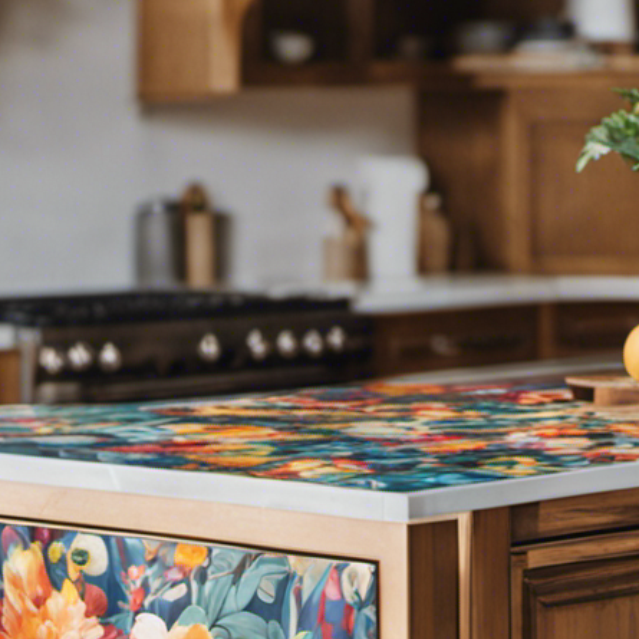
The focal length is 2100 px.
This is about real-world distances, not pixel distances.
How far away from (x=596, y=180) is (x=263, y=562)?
372 cm

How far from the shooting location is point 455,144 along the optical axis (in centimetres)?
589

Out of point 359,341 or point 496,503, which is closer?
point 496,503

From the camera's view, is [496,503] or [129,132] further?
[129,132]

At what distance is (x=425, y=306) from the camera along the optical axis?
5.03 m

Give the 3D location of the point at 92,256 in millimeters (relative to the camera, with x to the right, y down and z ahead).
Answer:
(-560, -156, 5216)

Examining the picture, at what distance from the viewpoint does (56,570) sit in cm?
215

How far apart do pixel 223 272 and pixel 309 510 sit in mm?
3589

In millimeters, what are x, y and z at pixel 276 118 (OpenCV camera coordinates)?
(-115, -537, 5615)

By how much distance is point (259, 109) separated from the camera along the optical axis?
5.57m

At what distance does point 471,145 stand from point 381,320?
1051 mm

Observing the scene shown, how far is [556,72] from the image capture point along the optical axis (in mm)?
5474

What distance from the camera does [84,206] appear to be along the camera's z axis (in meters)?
5.19

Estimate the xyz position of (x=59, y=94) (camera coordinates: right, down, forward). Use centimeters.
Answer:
(-63, -55, 512)

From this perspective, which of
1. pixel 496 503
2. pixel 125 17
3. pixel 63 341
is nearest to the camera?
pixel 496 503

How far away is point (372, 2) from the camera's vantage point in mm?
5423

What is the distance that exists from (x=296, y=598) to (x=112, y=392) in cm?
250

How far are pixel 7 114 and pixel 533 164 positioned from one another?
1465 mm

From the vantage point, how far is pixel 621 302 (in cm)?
531

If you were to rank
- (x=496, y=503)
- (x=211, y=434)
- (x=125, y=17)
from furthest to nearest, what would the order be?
(x=125, y=17) > (x=211, y=434) > (x=496, y=503)

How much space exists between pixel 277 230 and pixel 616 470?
11.9 ft

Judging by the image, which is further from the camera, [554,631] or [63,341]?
[63,341]

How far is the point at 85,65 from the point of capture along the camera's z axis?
5.17m
